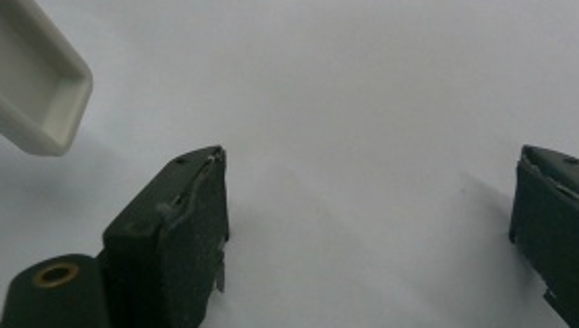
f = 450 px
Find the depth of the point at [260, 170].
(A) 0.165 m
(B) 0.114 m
(B)
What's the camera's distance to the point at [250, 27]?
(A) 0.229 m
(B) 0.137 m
(B)
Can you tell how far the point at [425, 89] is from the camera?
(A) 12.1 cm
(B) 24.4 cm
(A)
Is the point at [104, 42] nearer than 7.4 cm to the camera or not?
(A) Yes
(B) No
(B)
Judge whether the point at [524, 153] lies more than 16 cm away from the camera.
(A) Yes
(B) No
(B)
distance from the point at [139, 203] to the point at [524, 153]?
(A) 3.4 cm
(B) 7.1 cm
(B)
